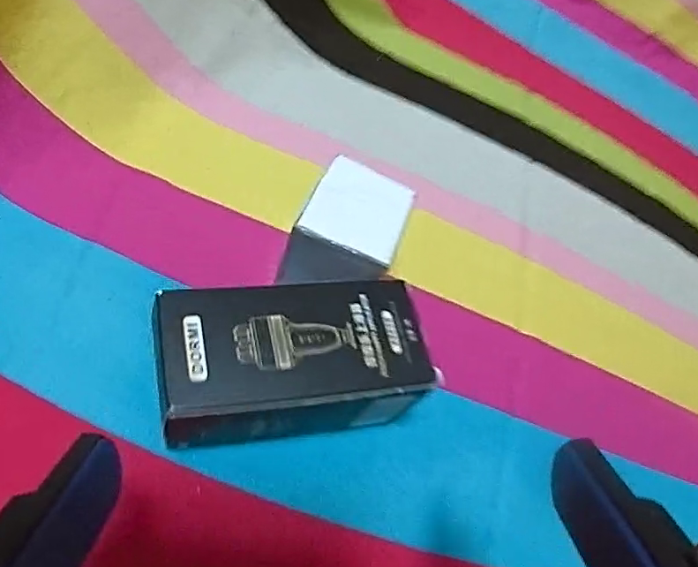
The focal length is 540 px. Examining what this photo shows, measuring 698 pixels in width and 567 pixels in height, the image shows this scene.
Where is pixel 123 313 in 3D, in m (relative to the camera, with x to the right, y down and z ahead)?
(-0.080, 0.011, 0.183)

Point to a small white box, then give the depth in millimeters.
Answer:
[356,221], 181 millimeters

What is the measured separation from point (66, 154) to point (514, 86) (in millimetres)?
297

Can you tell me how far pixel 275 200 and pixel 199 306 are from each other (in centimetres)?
9.1

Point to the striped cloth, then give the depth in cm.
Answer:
[506,173], 29.7 cm

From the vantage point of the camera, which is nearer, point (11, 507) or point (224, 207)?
point (11, 507)

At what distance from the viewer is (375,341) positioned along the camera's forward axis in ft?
0.538

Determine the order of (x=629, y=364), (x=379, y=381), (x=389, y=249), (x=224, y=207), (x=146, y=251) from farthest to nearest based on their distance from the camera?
(x=629, y=364) > (x=224, y=207) > (x=146, y=251) > (x=389, y=249) > (x=379, y=381)

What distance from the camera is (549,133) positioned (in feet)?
1.116

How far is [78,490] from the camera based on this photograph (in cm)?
8.8

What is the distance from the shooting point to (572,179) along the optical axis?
0.318 meters

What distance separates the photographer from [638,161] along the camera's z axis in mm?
367

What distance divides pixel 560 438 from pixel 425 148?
0.163 m

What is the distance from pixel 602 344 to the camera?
0.248m

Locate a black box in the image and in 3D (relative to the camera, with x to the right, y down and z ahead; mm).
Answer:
(291, 359), at (-16, 21, 152)

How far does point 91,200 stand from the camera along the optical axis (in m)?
0.201

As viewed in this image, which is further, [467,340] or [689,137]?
[689,137]

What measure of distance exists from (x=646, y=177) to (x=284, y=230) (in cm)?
28.8

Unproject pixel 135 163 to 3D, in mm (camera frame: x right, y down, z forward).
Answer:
(-92, -52, 218)

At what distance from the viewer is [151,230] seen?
20.5 centimetres
